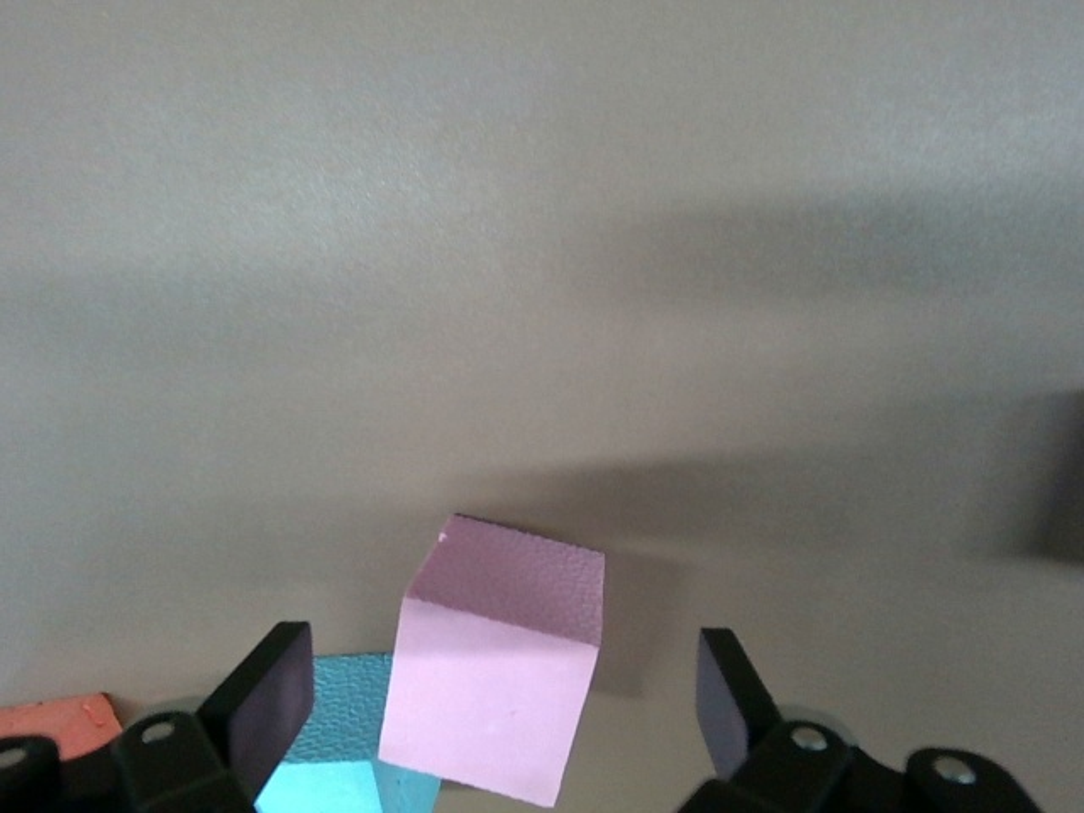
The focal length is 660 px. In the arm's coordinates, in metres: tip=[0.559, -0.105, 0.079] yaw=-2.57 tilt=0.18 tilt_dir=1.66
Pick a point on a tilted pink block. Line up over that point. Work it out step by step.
Tilted pink block: pixel (500, 678)
Going straight down, the gripper lands at: (537, 526)
Offset right in the picture ≈ -0.006 m
Offset up in the picture ≈ -0.025 m
Picture right, in the arm's axes = (cos(yaw), sin(yaw)) = (cos(-2.57), sin(-2.57)) = (-0.841, -0.541)
Picture up, in the arm's axes = (-sin(yaw), cos(yaw)) = (0.541, -0.841)
Move = offset right · picture right + offset up · picture up = -0.006 · (-0.841, -0.541) + (-0.025) · (0.541, -0.841) = (-0.008, 0.024) m
Goal = tip + move = (0.559, -0.105) + (-0.008, 0.024) = (0.551, -0.081) m
Distance to move = √((-0.008)² + 0.024²) = 0.025 m
Already lined up (within 0.02 m)? 0.025 ≥ 0.02, so no
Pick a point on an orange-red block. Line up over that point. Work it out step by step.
Orange-red block: pixel (60, 720)
Going straight down, the gripper lands at: (537, 526)
Offset right in the picture ≈ -0.201 m
Offset up in the picture ≈ -0.086 m
Picture right, in the arm's axes = (cos(yaw), sin(yaw)) = (cos(-2.57), sin(-2.57)) = (-0.841, -0.541)
Picture up, in the arm's axes = (-sin(yaw), cos(yaw)) = (0.541, -0.841)
Move = offset right · picture right + offset up · picture up = -0.201 · (-0.841, -0.541) + (-0.086) · (0.541, -0.841) = (0.123, 0.181) m
Goal = tip + move = (0.559, -0.105) + (0.123, 0.181) = (0.682, 0.076) m
Distance to move = √(0.123² + 0.181²) = 0.219 m
Already lined up (within 0.02 m)? 0.219 ≥ 0.02, so no
